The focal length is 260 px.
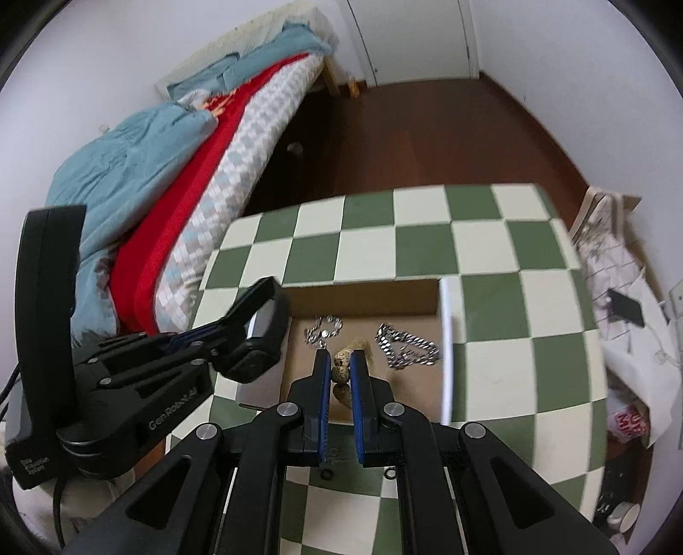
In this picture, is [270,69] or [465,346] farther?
[270,69]

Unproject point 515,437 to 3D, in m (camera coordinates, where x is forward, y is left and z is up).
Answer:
(0.184, -0.170, -0.143)

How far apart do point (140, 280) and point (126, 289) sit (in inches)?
2.12

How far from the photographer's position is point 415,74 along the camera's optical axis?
4.972ft

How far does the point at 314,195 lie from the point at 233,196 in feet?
2.06

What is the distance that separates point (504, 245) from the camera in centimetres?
27.9

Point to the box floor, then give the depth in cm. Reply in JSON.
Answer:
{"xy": [410, 379], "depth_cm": 24.7}

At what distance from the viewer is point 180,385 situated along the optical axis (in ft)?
0.32

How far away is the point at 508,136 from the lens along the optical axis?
3.245ft

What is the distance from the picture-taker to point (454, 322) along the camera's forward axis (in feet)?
0.86

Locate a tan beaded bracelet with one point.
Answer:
[342, 369]

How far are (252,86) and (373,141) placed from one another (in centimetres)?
70.3

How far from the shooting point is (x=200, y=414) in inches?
11.64

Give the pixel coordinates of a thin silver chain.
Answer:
(322, 330)

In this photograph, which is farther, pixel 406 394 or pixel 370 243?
pixel 370 243

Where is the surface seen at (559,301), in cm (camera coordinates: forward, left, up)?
(22.5, -25.4, -1.3)

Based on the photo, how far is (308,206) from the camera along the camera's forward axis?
0.41 metres

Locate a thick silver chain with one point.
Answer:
(405, 346)

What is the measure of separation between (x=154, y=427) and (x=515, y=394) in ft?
0.93

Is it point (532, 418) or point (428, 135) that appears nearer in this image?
point (532, 418)

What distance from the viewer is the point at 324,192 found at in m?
1.12
